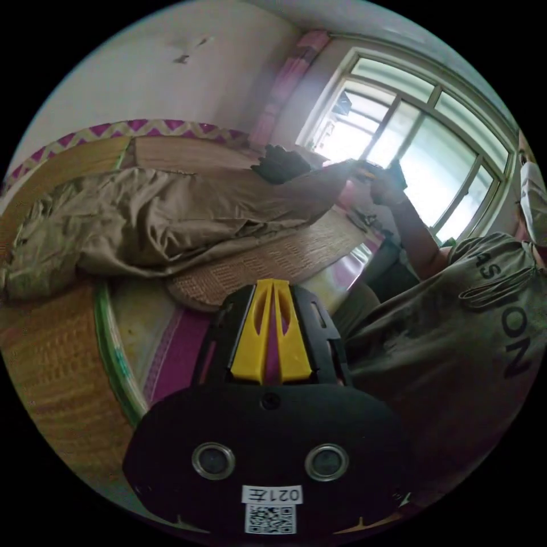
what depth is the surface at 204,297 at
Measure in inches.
Seen from the camera, the surface at 204,297 lies at a depth of 7.5 inches.

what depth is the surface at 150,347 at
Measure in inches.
Seen from the camera, the surface at 150,347 lies at a depth of 5.1 inches.

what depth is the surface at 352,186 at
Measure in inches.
Seen from the camera, the surface at 352,186 lies at a depth of 45.3 inches.

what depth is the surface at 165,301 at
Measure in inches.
Seen from the camera, the surface at 165,301 lies at a depth of 6.7 inches.

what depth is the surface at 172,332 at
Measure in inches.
Seen from the camera, the surface at 172,332 lies at a depth of 6.0 inches.

